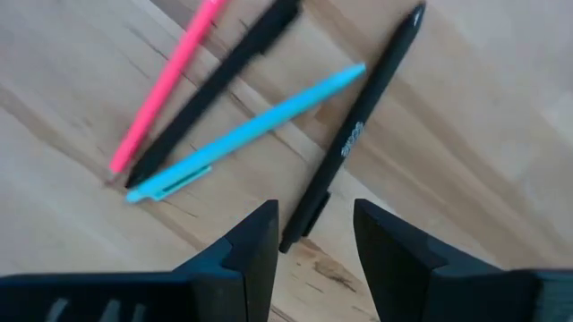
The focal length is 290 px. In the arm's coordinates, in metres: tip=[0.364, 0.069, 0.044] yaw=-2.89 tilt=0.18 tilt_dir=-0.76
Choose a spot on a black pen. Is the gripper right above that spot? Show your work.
Black pen: at (351, 137)
Spot straight below the gripper: (321, 178)
Gap right in the image ≈ 0.015 m
Gap up in the image ≈ 0.022 m
Image right, in the arm's axes = (cos(yaw), sin(yaw)) = (cos(-2.89), sin(-2.89)) = (-0.969, -0.249)
Image up, in the arm's axes = (-sin(yaw), cos(yaw)) = (0.249, -0.969)
Move = gap right × image right + gap up × image up = 0.015 × (-0.969, -0.249) + 0.022 × (0.249, -0.969) = (-0.009, -0.025) m
Target = tip + move = (0.364, 0.069) + (-0.009, -0.025) = (0.355, 0.044) m
Length of the move = √((-0.009)² + (-0.025)²) = 0.027 m
Lined up (within 0.02 m)? 0.027 ≥ 0.02, so no
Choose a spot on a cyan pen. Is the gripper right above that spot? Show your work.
Cyan pen: at (246, 134)
Spot straight below the gripper: (321, 178)
Gap right in the image ≈ -0.041 m
Gap up in the image ≈ 0.023 m
Image right, in the arm's axes = (cos(yaw), sin(yaw)) = (cos(-2.89), sin(-2.89)) = (-0.969, -0.249)
Image up, in the arm's axes = (-sin(yaw), cos(yaw)) = (0.249, -0.969)
Move = gap right × image right + gap up × image up = -0.041 × (-0.969, -0.249) + 0.023 × (0.249, -0.969) = (0.045, -0.012) m
Target = tip + move = (0.364, 0.069) + (0.045, -0.012) = (0.409, 0.057) m
Length of the move = √(0.045² + (-0.012)²) = 0.047 m
Lined up (within 0.02 m)? 0.047 ≥ 0.02, so no
